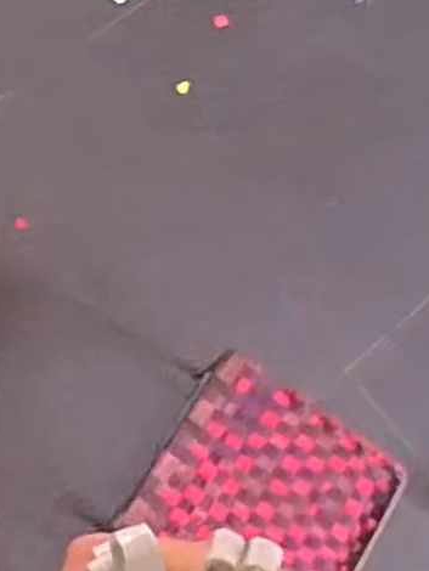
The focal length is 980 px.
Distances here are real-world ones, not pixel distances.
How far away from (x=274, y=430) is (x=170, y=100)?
0.512 m

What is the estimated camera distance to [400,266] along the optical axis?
1379 mm

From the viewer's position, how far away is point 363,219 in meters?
1.358

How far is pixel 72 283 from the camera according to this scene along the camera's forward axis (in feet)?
4.253

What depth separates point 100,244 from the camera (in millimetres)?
1314

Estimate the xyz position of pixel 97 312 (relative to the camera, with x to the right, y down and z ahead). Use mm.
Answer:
(-155, 36, 1300)

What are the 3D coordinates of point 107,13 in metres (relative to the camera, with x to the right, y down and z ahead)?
(-0.152, -0.390, 1.365)

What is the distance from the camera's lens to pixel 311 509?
1056mm

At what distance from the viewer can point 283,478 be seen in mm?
1061

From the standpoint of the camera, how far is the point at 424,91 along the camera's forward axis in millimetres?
1368

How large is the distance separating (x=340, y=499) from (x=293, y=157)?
0.505 meters

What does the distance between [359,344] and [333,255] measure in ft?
0.406

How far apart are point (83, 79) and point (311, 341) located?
0.477 metres

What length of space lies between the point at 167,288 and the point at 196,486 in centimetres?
34.7

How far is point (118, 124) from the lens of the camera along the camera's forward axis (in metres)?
1.340

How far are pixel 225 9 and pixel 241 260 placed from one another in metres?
0.359

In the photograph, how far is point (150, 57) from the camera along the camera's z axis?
1.356m

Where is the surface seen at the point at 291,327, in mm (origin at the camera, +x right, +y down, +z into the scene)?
(101, 54, 1330)
